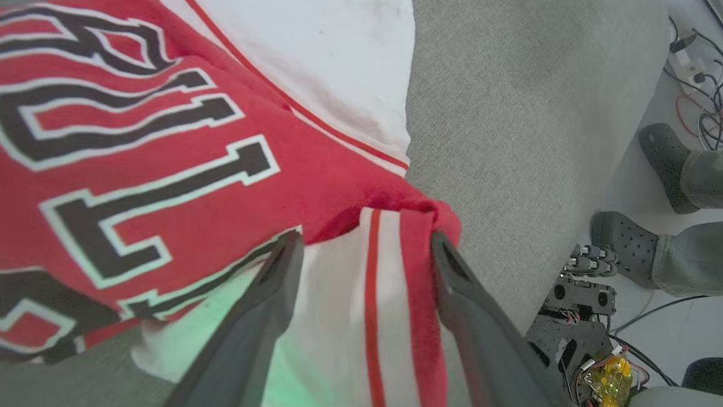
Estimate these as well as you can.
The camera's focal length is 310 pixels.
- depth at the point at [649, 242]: 86.2 centimetres
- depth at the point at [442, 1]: 20.7 centimetres
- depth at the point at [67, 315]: 9.5 centimetres
